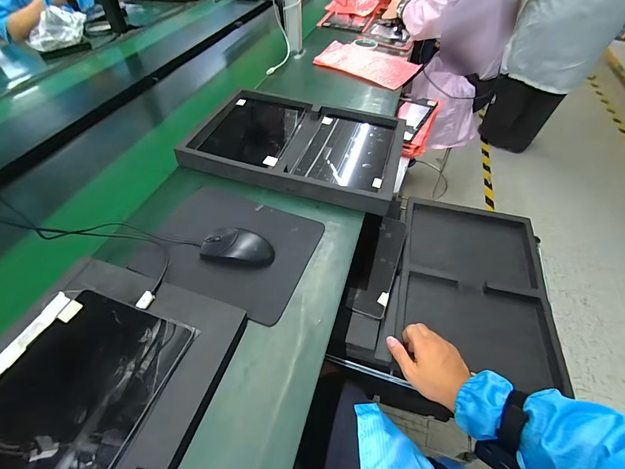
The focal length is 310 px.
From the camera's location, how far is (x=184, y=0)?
1.462 metres

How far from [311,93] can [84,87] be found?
78.9 centimetres

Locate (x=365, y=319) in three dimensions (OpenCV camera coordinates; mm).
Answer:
(94, 152, 558)

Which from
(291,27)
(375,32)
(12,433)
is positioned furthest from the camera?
(375,32)

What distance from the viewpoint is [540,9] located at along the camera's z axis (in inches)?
53.60

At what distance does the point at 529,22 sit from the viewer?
1.424m

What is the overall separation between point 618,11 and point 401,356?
168.3 cm

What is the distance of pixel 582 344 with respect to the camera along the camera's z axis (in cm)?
115.1

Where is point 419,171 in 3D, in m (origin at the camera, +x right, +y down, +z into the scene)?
(0.597, -0.352, 1.741)

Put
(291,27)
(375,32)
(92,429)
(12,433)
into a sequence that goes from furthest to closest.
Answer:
1. (375,32)
2. (291,27)
3. (92,429)
4. (12,433)

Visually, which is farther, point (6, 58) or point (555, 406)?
point (6, 58)

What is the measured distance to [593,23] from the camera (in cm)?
128.9

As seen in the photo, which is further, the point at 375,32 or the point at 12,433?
the point at 375,32

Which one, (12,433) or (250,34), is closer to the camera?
(12,433)

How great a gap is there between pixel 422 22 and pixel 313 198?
78.3 cm

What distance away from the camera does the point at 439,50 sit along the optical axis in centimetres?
121.4

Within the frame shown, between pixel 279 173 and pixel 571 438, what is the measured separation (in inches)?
21.60

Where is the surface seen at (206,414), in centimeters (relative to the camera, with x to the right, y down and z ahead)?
(-12.0, 20.3, 35.3)

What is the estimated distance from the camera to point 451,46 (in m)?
1.172

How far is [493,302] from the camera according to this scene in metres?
0.651

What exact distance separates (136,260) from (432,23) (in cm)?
106.5

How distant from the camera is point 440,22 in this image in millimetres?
977

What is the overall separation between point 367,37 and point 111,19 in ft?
2.934
